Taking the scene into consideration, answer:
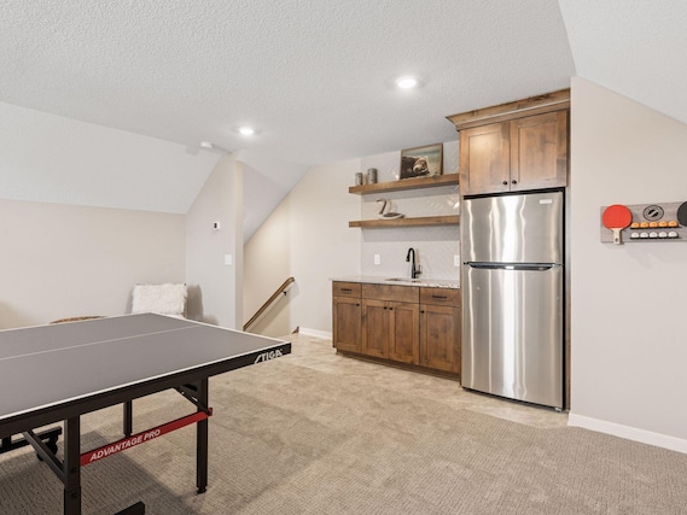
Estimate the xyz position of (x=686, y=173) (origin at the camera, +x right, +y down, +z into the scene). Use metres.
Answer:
(2.11, -0.52, 2.44)

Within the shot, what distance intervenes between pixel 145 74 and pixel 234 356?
2042 mm

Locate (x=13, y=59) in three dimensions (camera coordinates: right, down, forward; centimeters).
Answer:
(-203, -122, 235)

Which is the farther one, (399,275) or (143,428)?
(399,275)

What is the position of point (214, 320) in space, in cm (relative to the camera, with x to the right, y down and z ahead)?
(-164, 79, 488)

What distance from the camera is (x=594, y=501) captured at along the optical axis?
1952 mm

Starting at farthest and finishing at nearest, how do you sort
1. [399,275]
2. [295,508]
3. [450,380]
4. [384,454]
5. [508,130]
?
[399,275]
[450,380]
[508,130]
[384,454]
[295,508]

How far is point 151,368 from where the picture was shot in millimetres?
1543

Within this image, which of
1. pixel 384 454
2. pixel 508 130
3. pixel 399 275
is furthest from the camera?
pixel 399 275

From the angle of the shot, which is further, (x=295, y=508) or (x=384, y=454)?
(x=384, y=454)

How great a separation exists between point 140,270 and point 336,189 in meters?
2.69

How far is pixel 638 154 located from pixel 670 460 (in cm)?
188

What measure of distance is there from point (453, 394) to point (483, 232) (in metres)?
1.42

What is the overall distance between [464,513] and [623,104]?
2.66 metres

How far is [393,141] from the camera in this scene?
4.24 metres

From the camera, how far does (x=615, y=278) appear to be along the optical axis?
105 inches

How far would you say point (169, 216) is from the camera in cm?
504

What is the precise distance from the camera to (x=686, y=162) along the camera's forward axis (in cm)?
244

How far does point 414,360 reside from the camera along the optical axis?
391 centimetres

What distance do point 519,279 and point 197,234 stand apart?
3892mm

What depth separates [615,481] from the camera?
212 cm

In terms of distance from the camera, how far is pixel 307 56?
7.77ft

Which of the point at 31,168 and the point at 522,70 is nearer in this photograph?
the point at 522,70
